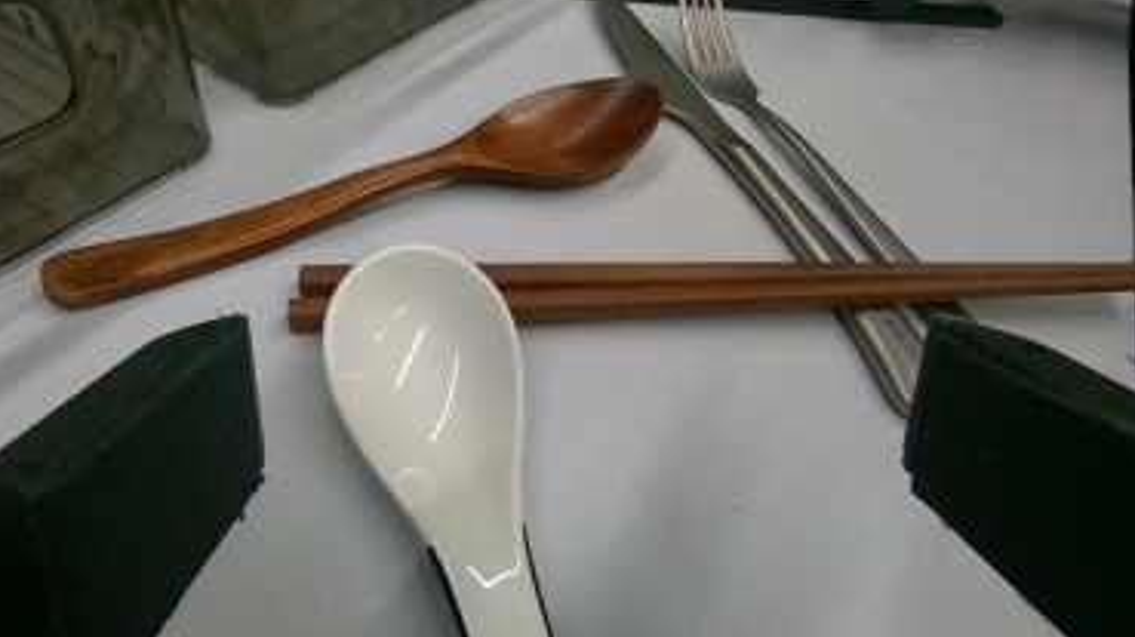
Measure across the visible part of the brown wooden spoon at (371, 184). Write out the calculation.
True size ≈ 17.8 cm
Edges: (44, 266), (659, 112)
Size in the image = √((659 − 44)² + (266 − 112)²) = 634 px
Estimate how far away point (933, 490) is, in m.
0.082
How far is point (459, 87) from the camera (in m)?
0.244
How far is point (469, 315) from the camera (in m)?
0.156
